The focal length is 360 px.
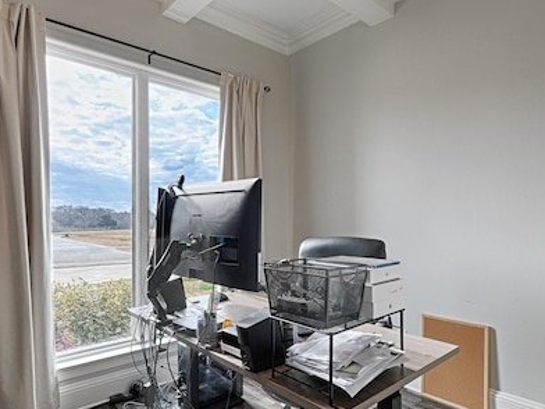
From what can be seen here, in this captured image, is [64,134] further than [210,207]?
Yes

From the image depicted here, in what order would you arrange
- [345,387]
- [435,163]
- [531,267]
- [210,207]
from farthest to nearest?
[435,163] > [531,267] > [210,207] > [345,387]

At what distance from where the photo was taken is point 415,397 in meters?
2.38

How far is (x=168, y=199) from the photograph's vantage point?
5.48 ft

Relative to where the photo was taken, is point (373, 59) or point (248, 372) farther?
point (373, 59)

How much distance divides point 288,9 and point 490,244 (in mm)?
2221

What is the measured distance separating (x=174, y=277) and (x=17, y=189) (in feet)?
3.08

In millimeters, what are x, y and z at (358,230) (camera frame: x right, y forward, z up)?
(653, 2823, -203)

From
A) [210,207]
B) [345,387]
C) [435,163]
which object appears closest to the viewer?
[345,387]

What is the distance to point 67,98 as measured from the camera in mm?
2251

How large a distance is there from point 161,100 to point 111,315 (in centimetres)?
154

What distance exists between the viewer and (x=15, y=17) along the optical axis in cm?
192

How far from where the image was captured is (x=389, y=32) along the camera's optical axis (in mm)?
2692

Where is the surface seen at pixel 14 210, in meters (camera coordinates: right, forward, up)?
(-1.33, 1.84, -0.04)

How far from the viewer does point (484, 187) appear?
87.2 inches

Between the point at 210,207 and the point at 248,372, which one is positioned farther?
the point at 210,207

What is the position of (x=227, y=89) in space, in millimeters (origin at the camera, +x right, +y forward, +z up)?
(-360, 2882, 892)

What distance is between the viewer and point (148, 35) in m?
2.51

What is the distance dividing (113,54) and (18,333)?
1710 mm

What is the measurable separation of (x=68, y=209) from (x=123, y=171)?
42cm

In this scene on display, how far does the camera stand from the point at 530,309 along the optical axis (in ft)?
6.65

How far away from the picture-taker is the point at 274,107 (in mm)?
3298

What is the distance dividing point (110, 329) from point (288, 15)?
8.89ft
